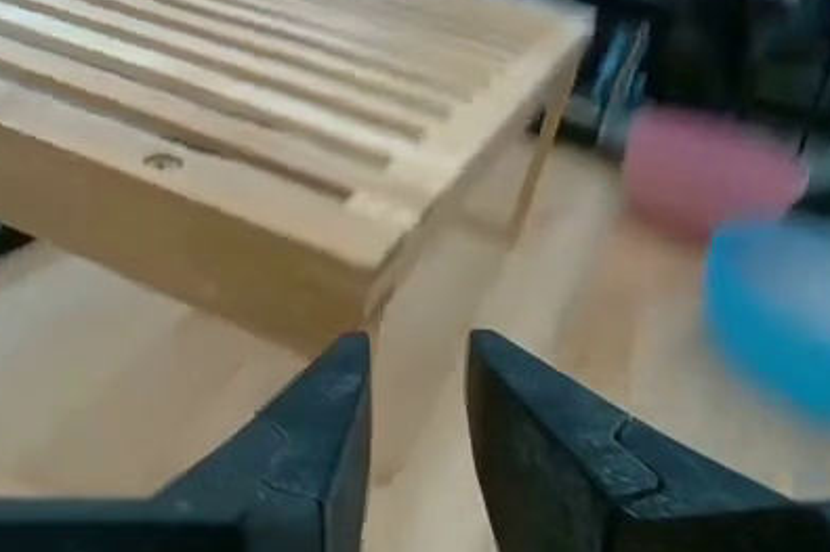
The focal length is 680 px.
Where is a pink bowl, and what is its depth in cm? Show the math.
Location: (740, 185)
Edge pixels: (626, 153), (793, 203)
Size in pixels = sqrt((793 - 626)**2 + (203 - 153)**2) = 174 px
Physical size ~ 13.5 cm
Depth = focal length * physical size / size in pixels = 680 * 13.5 / 174 = 52.8 cm
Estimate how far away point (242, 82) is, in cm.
19.0
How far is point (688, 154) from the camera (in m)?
0.615
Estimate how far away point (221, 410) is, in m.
0.311
